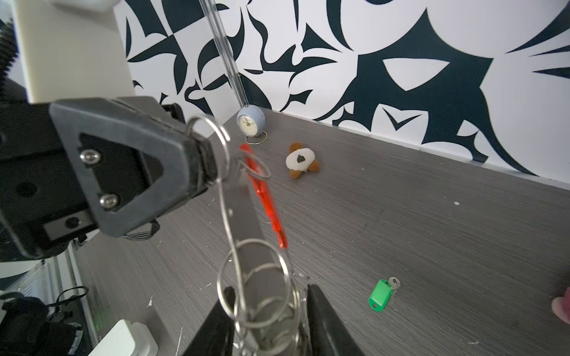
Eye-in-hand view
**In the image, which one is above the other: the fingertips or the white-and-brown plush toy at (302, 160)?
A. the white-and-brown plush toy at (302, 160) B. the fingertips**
A. the white-and-brown plush toy at (302, 160)

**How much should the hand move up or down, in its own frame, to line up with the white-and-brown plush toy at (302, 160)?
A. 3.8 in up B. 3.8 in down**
B. 3.8 in down

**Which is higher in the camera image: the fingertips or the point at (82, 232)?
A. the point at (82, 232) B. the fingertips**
A. the point at (82, 232)

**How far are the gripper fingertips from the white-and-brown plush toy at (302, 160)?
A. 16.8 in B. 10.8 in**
A. 16.8 in

